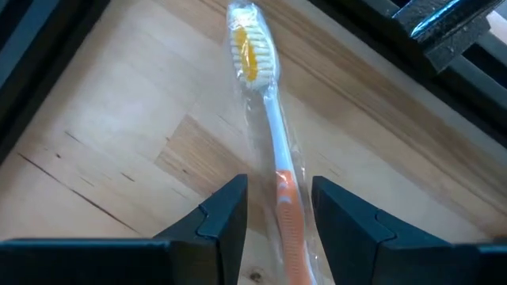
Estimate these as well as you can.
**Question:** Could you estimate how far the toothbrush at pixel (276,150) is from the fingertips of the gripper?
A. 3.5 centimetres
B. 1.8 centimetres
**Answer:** B

